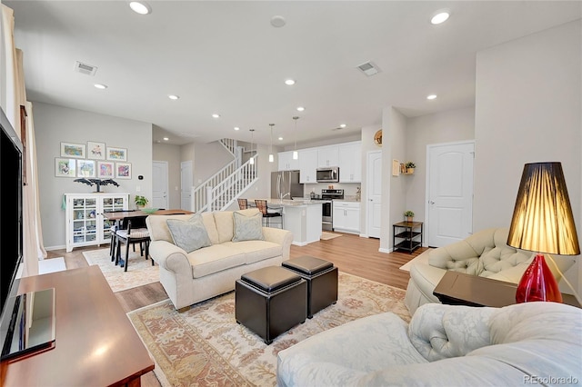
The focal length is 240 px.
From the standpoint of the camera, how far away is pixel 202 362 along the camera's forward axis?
1.70 metres

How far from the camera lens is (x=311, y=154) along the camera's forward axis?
730cm

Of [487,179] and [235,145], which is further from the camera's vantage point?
[235,145]

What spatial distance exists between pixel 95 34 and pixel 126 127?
11.2 ft

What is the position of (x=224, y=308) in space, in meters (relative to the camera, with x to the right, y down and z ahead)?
(-0.68, 1.17, 2.43)

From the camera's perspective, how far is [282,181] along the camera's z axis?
7.95m

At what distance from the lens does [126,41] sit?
2.47 m

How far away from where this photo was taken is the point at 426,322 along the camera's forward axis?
1165 mm

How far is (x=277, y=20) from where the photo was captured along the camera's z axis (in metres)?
2.14

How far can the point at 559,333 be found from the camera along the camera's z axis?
567 mm

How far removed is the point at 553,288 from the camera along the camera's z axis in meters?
1.11

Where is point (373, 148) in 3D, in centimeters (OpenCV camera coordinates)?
(199, -109, 580)

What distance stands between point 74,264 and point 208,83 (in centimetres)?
347

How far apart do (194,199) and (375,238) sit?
525 centimetres

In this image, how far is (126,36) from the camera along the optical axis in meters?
2.40

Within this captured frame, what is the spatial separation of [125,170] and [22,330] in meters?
5.24

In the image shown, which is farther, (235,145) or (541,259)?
(235,145)

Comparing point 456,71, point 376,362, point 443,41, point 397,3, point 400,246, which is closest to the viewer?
point 376,362

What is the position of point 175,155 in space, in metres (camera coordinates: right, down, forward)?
(-4.04, -1.31, 8.34)

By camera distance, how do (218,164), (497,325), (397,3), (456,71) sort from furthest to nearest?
1. (218,164)
2. (456,71)
3. (397,3)
4. (497,325)

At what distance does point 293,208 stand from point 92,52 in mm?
3947

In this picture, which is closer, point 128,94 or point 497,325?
point 497,325

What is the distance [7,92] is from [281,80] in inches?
110
